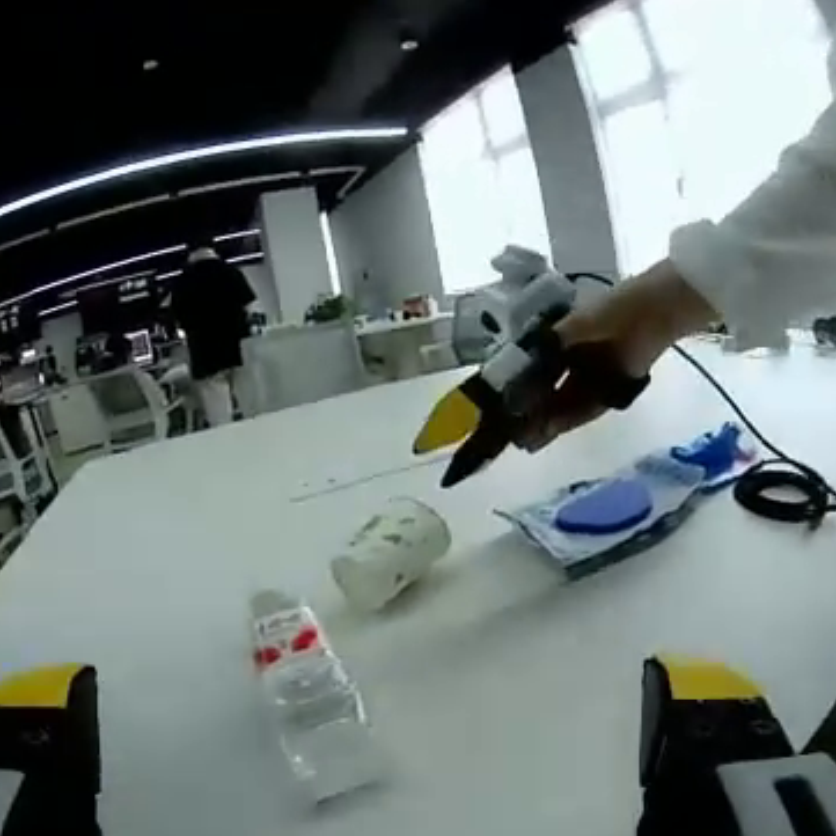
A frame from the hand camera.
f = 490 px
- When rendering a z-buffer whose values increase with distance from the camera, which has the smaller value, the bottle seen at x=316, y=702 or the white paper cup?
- The bottle
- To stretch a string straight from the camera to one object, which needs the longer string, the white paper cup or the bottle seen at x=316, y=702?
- The white paper cup
